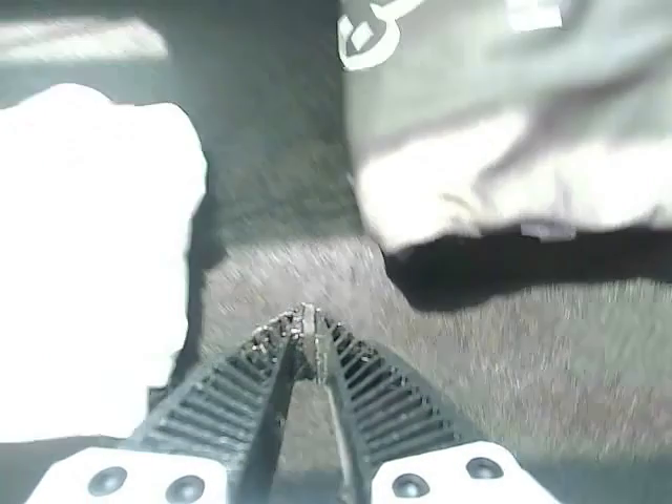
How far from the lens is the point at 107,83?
23.7 centimetres

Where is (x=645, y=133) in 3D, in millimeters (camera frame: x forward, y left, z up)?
(176, -115, 41)

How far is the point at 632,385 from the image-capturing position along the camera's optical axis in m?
0.208

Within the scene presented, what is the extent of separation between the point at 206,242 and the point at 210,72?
0.085m

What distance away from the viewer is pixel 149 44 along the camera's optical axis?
24.1cm

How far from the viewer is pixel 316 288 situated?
218mm

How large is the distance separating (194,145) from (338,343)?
144 millimetres

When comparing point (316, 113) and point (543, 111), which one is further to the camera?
point (316, 113)

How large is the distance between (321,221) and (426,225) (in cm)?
6.5

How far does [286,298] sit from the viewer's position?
21.7 centimetres

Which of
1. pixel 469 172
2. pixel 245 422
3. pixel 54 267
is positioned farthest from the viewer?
pixel 54 267

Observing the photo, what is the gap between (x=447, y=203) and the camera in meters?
0.171

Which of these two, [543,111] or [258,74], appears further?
[258,74]

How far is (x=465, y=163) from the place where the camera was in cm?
17.3

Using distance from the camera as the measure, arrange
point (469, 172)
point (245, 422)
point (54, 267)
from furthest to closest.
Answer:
1. point (54, 267)
2. point (469, 172)
3. point (245, 422)

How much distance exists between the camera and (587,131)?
176 millimetres

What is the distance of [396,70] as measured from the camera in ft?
0.633

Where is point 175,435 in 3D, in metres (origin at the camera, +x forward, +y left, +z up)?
(0.085, 0.028, -0.034)

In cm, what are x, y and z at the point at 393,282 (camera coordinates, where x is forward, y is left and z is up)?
(21.7, -2.8, -1.7)

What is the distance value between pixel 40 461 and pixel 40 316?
62mm

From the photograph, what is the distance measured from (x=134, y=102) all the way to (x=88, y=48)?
1.53 inches

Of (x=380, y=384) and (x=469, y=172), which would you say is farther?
(x=469, y=172)

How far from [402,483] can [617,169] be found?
0.152 metres
